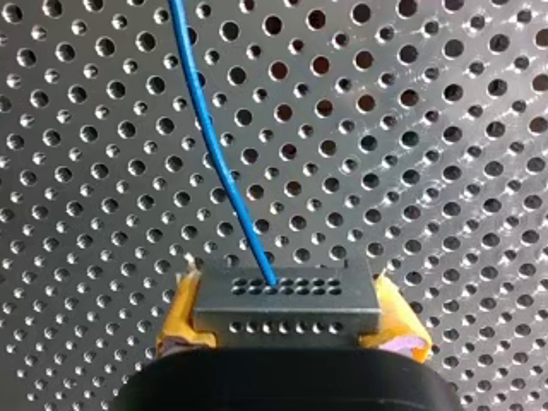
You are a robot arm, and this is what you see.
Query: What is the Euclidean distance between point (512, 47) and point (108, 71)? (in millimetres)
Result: 189
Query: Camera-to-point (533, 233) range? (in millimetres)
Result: 274
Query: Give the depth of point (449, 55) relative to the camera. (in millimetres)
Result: 240
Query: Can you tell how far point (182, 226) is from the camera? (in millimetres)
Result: 284
